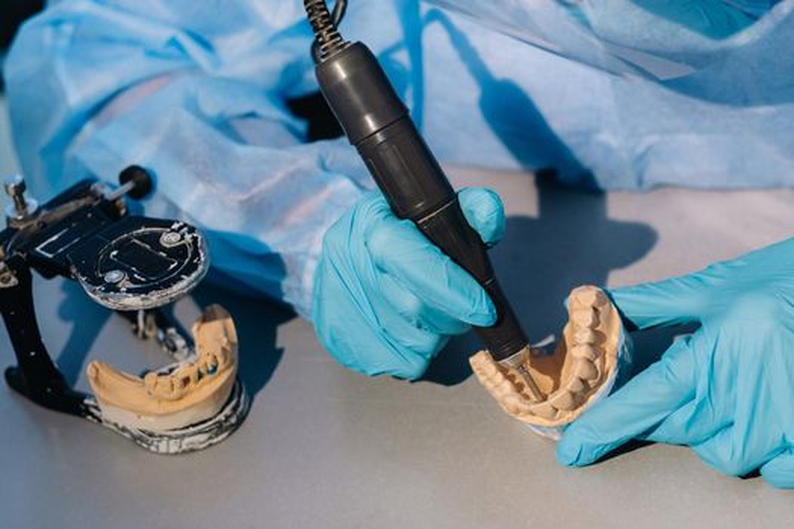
| the handpiece grip longest dimension (centimeters) | 14 |
| the plaster teeth at x=176, y=384 longest visible dimension (centimeters) | 6 |
| depth reading for the row of artificial teeth at x=579, y=354 (centimeters) | 61 |
